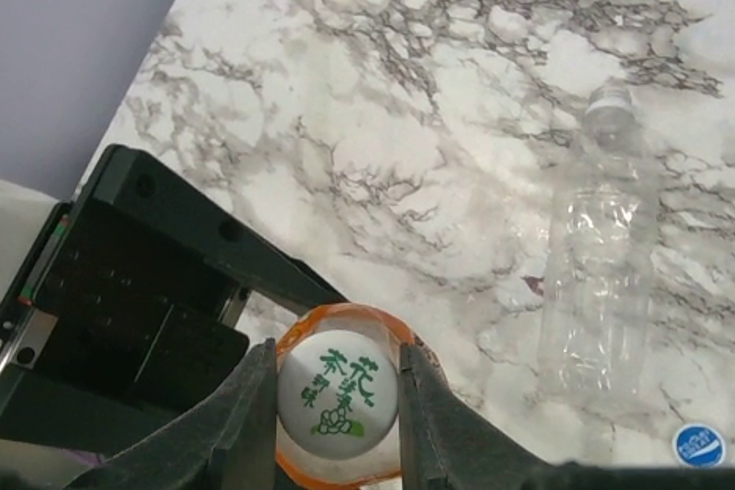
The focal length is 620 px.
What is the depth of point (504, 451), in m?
0.082
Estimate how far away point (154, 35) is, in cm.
72.6
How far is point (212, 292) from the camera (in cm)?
25.0
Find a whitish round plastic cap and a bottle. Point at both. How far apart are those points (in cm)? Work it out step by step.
Whitish round plastic cap: pixel (338, 390), depth ≈ 13.7 cm
Bottle: pixel (603, 225), depth ≈ 42.3 cm
Offset across the image ≈ 18.0 cm
Depth offset = 42.3 - 13.7 = 28.6 cm
Distance = √(offset across the image² + depth offset²) = √(18.0² + 28.6²) = 33.8 cm
